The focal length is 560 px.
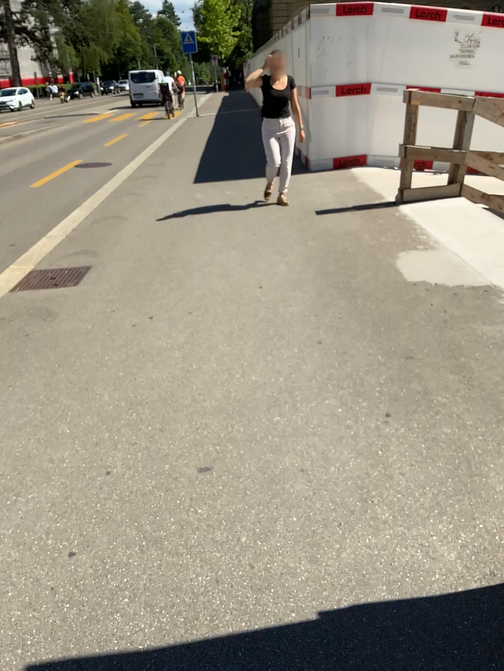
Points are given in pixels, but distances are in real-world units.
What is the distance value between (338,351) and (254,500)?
1207 mm

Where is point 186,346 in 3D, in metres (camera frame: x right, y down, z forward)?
(-0.38, 0.07, 3.22)

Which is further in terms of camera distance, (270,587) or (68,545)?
(68,545)

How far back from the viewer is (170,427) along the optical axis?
8.13 feet

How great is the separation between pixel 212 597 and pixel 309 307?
7.33 ft

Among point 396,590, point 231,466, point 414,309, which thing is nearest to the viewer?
point 396,590

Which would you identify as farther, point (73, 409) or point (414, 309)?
point (414, 309)

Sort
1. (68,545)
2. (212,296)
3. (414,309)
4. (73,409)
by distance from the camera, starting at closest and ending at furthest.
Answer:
(68,545)
(73,409)
(414,309)
(212,296)

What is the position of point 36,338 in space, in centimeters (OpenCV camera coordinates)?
(-135, 3, 350)

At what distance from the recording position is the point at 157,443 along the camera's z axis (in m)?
2.37

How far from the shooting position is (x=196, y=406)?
103 inches

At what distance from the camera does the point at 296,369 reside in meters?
2.87

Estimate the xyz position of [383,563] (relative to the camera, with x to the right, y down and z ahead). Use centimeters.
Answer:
(40, 71, 172)

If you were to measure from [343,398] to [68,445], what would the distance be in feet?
4.07

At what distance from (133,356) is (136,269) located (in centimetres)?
158

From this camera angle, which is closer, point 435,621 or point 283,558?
point 435,621

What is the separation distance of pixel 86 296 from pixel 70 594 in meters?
2.71

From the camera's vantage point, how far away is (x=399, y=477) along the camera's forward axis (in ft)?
6.80

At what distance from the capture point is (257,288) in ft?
13.0

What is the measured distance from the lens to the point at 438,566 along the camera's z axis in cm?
170

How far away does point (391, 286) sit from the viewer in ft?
12.5

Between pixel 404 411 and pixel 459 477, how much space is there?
455 millimetres

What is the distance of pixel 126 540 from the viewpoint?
1.89 meters
